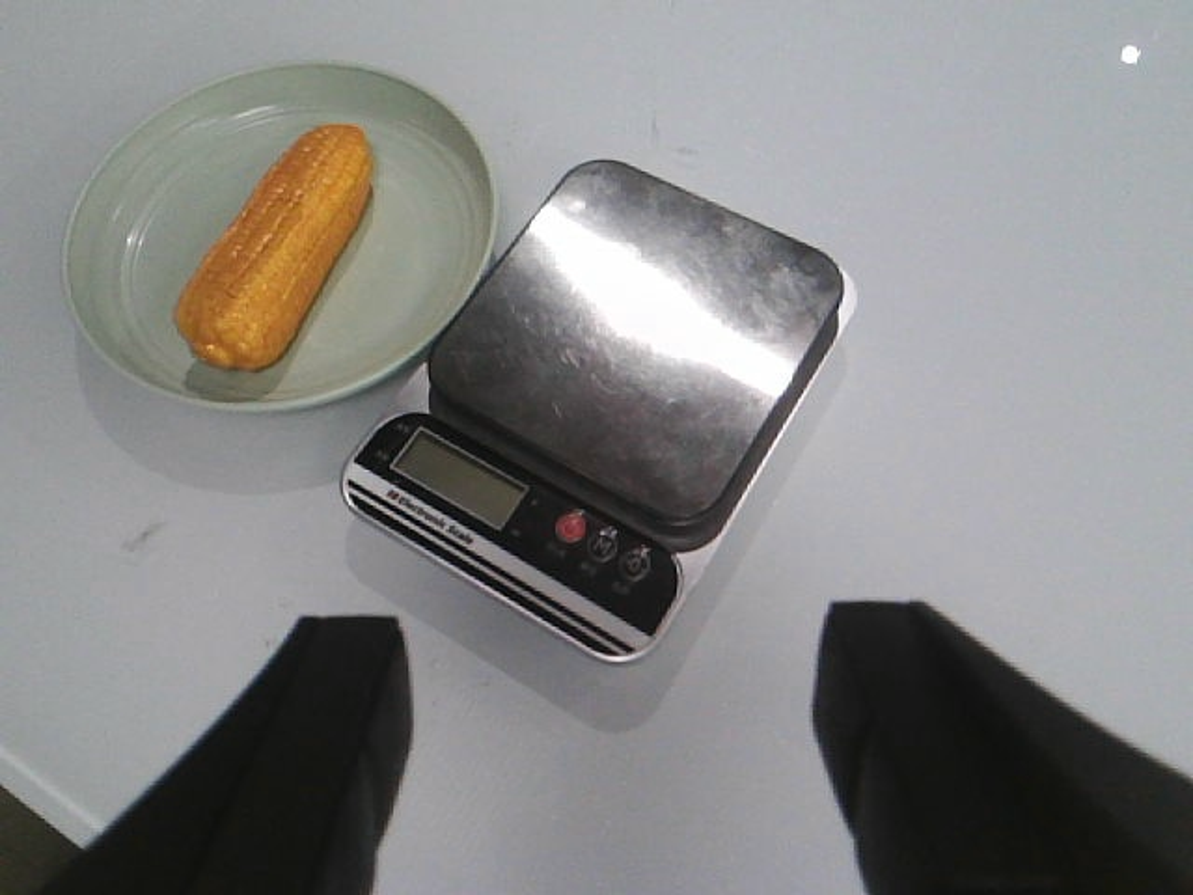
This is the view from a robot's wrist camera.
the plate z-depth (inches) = 18.1
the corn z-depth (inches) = 15.2
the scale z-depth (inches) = 14.2
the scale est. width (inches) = 5.5
